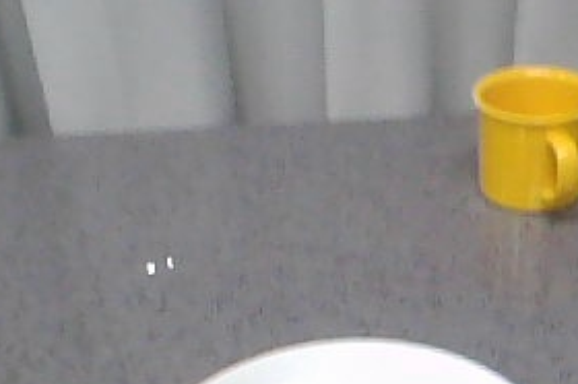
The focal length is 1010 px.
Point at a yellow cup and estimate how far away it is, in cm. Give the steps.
Position in the image: (537, 108)
Endpoints: (537, 67), (537, 209)
Size in the image = 209 − 67 = 142 px
True size ≈ 9.2 cm
Depth = focal length × true size ÷ size in the image = 1010 × 9.2 ÷ 142 = 65.4 cm
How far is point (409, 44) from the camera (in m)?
0.717
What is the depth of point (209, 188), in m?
0.667
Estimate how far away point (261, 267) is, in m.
0.587
